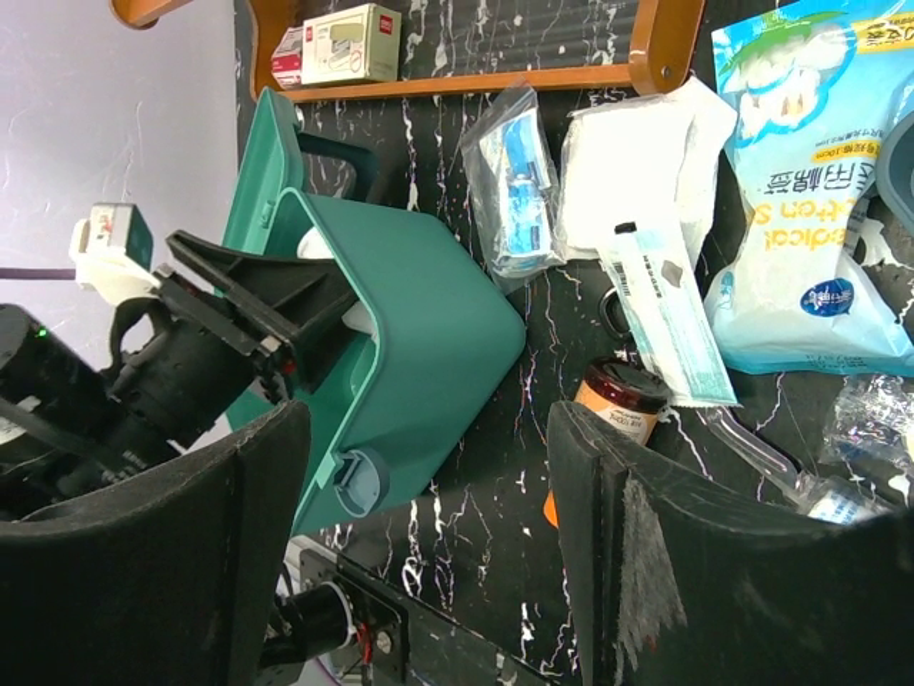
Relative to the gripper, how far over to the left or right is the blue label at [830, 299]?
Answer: Right: 154 mm
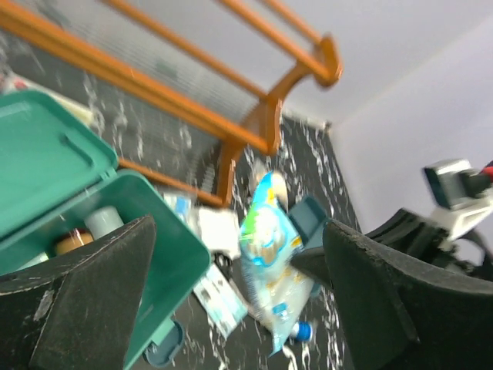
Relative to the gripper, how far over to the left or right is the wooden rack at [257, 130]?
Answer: Right: 27 mm
